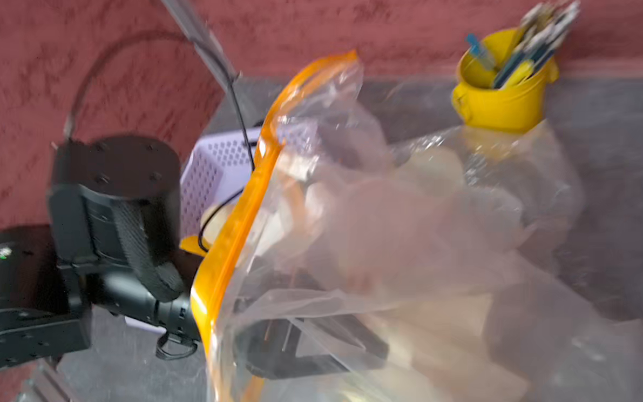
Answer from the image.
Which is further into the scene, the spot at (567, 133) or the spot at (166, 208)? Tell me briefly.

The spot at (567, 133).

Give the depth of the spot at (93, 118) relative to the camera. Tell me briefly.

Roughly 27.3in from the viewpoint.

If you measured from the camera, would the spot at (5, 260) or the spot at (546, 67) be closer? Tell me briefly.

Looks like the spot at (5, 260).

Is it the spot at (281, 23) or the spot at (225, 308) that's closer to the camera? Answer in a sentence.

That's the spot at (225, 308).

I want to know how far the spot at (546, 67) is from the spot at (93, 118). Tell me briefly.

About 29.2in, straight-line.

